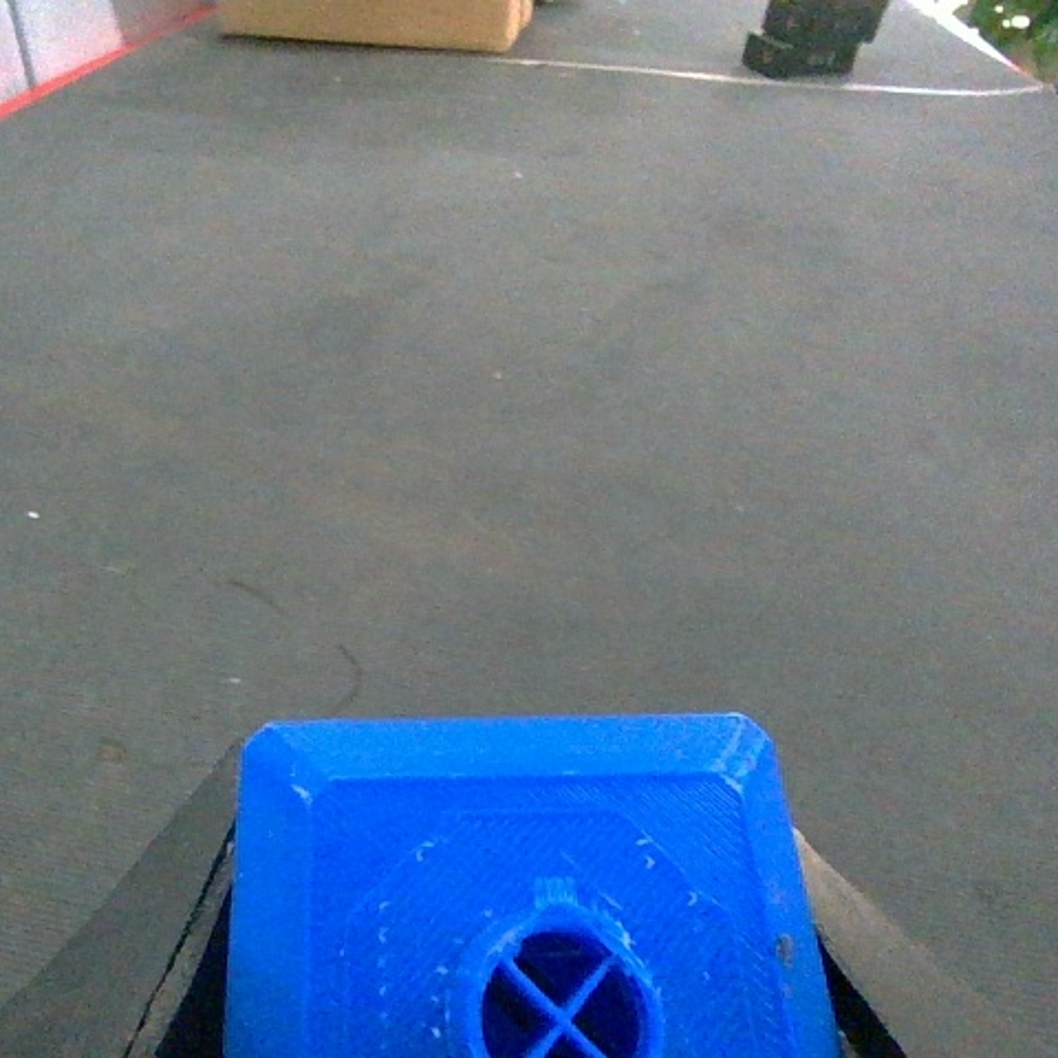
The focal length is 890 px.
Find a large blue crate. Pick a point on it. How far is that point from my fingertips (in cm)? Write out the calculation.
Where the fingertips would meet: pixel (490, 754), depth: about 10.0 cm
Large blue crate: pixel (461, 887), depth: about 6.5 cm
Ahead = object depth - fingertip depth = 6.5 - 10.0 = -3.5 cm
Right of the fingertips: about -0.5 cm
Down from the fingertips: about 0.2 cm
Total distance = sqrt(ahead^2 + right^2 + down^2) = sqrt((-3.5)^2 + (-0.5)^2 + 0.2^2) = 3.5 cm
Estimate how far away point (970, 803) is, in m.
0.34
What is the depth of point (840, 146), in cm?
100.7
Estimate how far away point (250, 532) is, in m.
0.46
